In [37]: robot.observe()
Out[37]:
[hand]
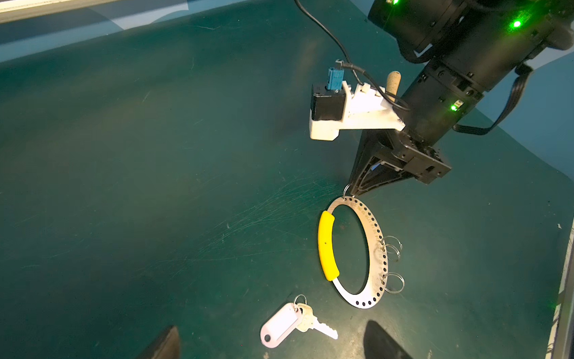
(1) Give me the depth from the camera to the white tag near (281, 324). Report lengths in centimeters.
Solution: around 22.3 cm
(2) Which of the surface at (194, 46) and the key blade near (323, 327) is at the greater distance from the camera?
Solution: the surface at (194, 46)
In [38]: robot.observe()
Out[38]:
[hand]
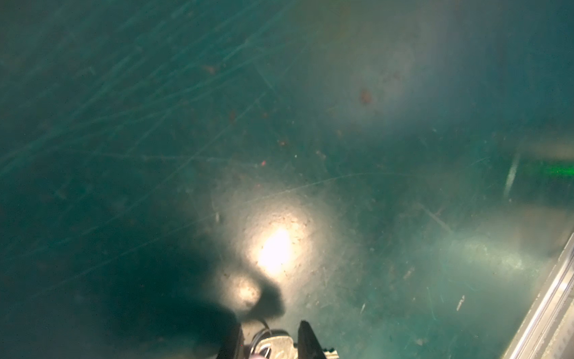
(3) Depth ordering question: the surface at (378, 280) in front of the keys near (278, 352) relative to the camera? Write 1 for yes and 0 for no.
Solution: 0
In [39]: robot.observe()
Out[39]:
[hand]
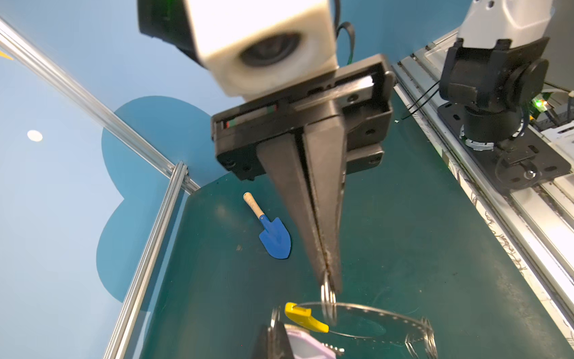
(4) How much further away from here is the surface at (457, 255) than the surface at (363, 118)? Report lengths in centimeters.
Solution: around 17.6 cm
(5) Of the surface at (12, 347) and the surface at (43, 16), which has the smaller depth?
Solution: the surface at (12, 347)
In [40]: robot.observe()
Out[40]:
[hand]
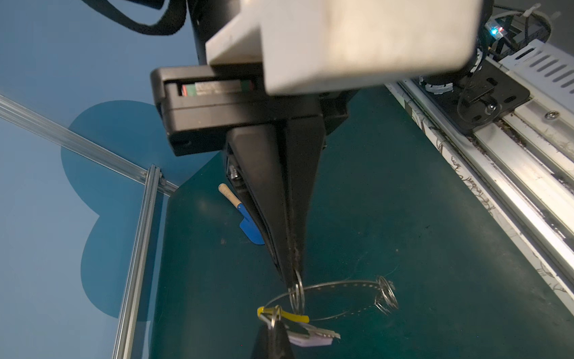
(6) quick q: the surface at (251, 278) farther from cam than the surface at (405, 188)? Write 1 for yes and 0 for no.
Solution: 1
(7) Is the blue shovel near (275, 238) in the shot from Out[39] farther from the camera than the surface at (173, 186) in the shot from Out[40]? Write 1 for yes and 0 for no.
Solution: 0
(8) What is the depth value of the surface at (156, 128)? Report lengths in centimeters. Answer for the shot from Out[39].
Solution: around 68.0 cm
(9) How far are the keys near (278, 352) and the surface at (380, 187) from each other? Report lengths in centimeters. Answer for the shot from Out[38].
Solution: around 8.7 cm
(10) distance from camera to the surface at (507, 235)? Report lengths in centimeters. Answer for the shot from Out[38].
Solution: around 18.5 cm
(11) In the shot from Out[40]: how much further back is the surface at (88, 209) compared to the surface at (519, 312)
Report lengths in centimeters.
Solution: around 33.3 cm
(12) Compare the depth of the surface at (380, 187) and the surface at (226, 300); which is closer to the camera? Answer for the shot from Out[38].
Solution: the surface at (226, 300)
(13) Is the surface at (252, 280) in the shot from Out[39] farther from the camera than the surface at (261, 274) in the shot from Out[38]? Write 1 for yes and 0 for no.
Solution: 1
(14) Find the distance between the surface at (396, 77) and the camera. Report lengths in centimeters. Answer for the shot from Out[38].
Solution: around 11.1 cm
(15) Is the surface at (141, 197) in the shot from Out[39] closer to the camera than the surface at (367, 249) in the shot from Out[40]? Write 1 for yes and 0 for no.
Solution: 0
